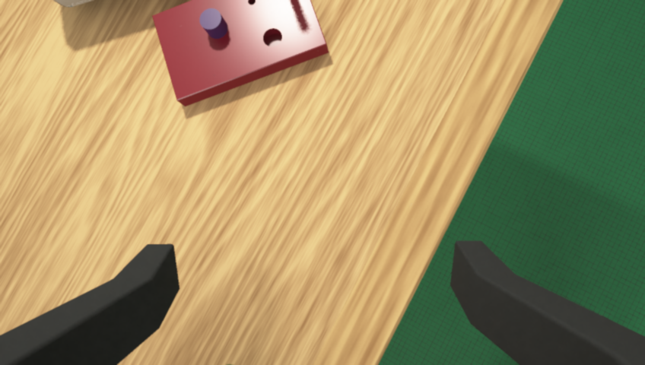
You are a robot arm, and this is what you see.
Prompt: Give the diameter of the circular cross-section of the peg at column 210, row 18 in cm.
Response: 1.4

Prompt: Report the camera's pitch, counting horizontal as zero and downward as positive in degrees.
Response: 80

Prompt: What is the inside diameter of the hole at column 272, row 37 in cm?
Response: 1.2

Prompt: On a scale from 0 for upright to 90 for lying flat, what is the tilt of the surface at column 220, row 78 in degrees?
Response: 89

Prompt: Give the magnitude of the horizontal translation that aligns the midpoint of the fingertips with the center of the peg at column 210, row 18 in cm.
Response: 16.1

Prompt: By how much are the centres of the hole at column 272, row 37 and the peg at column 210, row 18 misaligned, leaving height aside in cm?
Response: 3.6

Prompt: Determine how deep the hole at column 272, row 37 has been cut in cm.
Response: 0.7

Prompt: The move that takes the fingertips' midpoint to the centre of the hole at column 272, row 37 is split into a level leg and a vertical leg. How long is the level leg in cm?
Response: 13.9

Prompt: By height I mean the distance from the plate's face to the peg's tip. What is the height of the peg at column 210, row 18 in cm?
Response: 1.2

